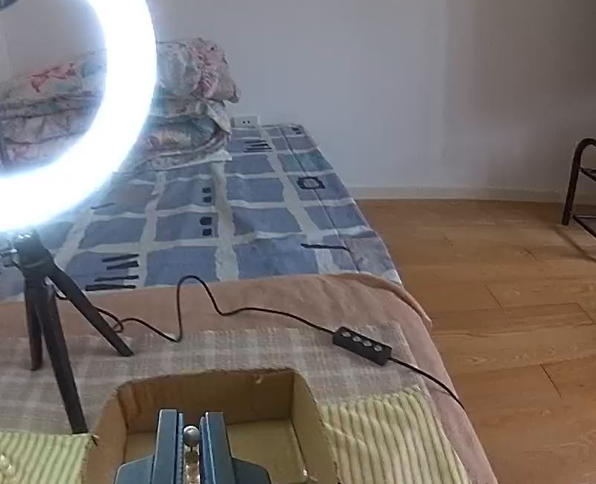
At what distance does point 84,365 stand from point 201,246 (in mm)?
332

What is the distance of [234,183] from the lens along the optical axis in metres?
1.03

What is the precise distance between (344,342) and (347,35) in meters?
1.32

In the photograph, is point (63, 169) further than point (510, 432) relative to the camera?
No

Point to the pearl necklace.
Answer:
[190, 467]

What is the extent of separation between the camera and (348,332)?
20.28 inches

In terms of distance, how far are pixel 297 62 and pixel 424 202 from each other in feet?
2.35

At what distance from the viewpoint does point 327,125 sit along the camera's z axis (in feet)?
5.44

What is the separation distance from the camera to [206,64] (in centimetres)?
105.4

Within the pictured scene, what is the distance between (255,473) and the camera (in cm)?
9.0

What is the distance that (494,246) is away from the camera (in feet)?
4.87

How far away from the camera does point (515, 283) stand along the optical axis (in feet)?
4.20

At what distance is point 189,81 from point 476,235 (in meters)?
1.08

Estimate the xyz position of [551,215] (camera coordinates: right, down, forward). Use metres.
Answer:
(1.102, -0.143, 1.759)

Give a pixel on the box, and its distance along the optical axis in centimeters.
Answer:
[298, 403], 37.7 centimeters

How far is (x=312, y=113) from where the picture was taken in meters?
1.64

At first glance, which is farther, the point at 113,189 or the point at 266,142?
the point at 266,142

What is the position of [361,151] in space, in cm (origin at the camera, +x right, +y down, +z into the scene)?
(25.0, -34.2, 172.3)

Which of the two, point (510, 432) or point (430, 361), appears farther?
point (510, 432)
